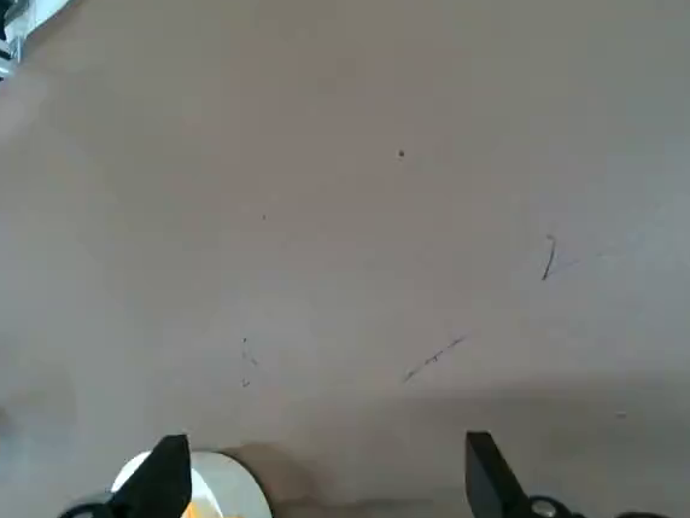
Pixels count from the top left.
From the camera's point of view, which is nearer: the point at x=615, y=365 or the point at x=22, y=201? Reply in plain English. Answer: Should be the point at x=615, y=365.
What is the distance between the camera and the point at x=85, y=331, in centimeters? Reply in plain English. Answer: Close to 42 centimetres.
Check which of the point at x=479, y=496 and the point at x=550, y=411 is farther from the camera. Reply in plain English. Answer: The point at x=550, y=411 is the more distant one.
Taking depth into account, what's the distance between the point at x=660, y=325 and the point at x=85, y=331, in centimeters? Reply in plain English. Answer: Around 43 centimetres, point to point.
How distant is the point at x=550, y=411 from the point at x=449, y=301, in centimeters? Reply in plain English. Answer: Close to 7 centimetres.
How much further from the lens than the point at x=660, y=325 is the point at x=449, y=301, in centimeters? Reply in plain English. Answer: 5 centimetres behind.
